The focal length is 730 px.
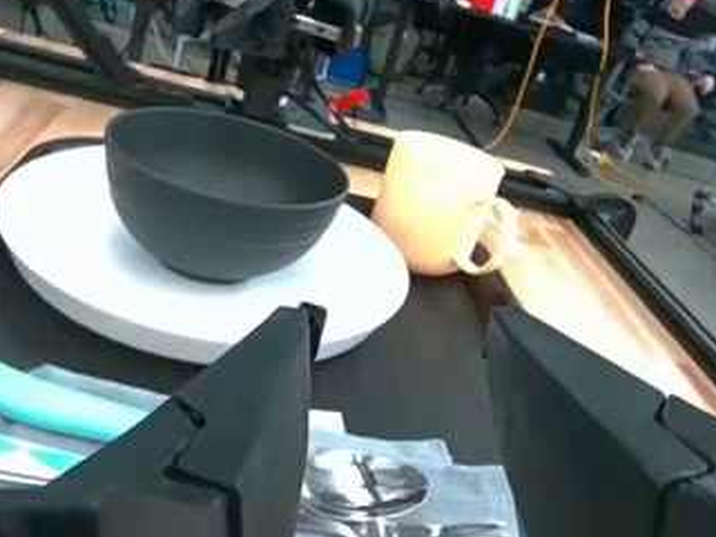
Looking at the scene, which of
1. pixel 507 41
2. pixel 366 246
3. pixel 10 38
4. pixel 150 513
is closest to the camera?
pixel 150 513

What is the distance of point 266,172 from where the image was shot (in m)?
0.495

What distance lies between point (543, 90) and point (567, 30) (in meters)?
0.380

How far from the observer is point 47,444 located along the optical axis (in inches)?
11.25

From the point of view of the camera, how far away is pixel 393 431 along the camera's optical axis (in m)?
0.378

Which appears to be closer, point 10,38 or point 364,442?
point 364,442

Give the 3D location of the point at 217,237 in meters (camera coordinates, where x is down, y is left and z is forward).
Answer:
(-0.017, 0.074, 0.382)

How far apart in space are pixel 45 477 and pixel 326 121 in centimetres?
53.3

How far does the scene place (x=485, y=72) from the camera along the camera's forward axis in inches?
154.80

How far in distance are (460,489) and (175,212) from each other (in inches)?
7.72

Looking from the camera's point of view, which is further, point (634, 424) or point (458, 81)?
point (458, 81)

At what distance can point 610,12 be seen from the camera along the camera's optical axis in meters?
3.858

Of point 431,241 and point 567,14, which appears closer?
point 431,241

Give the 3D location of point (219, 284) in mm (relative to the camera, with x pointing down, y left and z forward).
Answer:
(9, 81, 426)

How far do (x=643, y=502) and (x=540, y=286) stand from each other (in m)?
0.558

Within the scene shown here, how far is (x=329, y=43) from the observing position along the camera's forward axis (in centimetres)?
55.7

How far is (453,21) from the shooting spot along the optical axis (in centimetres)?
380.9

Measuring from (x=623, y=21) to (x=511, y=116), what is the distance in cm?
82.1

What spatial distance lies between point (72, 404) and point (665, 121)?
4375 millimetres

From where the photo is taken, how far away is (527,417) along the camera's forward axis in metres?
0.088

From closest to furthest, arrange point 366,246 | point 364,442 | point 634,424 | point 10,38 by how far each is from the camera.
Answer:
point 634,424 → point 364,442 → point 366,246 → point 10,38

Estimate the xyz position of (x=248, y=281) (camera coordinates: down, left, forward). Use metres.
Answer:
(0.008, 0.065, 0.435)

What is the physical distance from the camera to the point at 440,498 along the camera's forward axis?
33.5cm
